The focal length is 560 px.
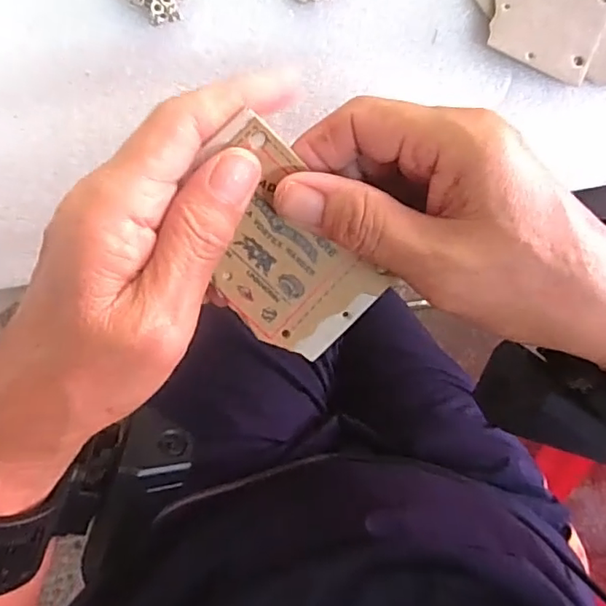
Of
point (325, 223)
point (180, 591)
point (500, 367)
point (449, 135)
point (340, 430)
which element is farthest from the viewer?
point (340, 430)

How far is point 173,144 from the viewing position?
172 millimetres

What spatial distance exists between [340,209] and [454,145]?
4.2 cm

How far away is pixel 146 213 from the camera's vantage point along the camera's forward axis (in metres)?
0.17

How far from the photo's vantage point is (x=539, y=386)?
8.99 inches

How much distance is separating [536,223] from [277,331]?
0.10 m

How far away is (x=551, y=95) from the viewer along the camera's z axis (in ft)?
0.86

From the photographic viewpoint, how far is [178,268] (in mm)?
177

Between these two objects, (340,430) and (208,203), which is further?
(340,430)

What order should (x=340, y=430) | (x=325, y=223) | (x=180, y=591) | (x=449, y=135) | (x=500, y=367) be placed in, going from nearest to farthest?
(x=449, y=135) → (x=325, y=223) → (x=500, y=367) → (x=180, y=591) → (x=340, y=430)

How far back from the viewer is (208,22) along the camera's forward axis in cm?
25.8

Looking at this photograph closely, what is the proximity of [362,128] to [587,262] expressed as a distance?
0.273 feet

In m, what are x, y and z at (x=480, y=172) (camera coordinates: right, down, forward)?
(0.055, -0.041, 0.166)

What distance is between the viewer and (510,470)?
42.7 centimetres

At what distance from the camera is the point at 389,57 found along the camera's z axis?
26.1cm

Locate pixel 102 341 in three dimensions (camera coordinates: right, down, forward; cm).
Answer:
(-6.0, 1.0, 17.4)

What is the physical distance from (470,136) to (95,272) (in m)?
0.12

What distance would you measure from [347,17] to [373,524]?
280mm

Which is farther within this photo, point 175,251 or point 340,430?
point 340,430

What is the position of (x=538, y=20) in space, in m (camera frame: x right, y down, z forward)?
(0.116, -0.139, 0.253)

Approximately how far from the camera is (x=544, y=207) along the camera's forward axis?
16.9 cm

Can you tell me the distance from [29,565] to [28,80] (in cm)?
20.3

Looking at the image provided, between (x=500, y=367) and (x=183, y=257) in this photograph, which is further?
(x=500, y=367)
